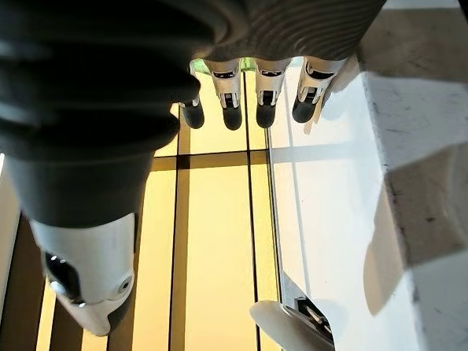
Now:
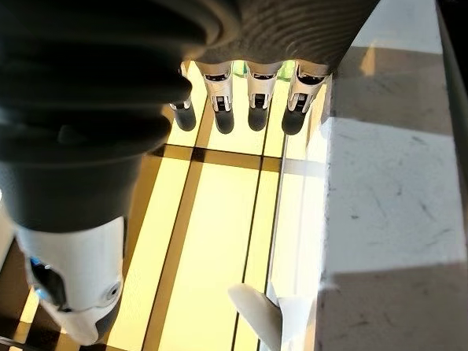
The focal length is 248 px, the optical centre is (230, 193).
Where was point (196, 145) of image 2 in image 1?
[178, 153]
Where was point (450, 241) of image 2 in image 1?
out of view
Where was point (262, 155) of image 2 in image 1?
[248, 150]
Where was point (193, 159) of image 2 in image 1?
[178, 167]
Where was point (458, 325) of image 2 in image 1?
out of view
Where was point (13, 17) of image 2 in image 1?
on the gripper
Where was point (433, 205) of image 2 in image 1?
out of view
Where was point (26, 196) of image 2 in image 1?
on the gripper
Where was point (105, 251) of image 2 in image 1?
on the gripper
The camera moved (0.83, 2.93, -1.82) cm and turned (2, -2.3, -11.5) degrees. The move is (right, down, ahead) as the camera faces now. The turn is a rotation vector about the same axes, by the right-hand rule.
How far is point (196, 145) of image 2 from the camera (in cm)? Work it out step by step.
Match in image 1: (178, 153)
Lens distortion: small
Without the rotation = (178, 153) rotated by (-2, 2.3, 11.5) degrees = (197, 154)
Shift in y = 154 - 145 = 9 px, too small to triangulate
Depth by eye: about 84.8 cm
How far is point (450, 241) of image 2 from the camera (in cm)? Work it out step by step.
Match in image 1: out of view, so can't triangulate
Depth by eye: about 6.8 cm
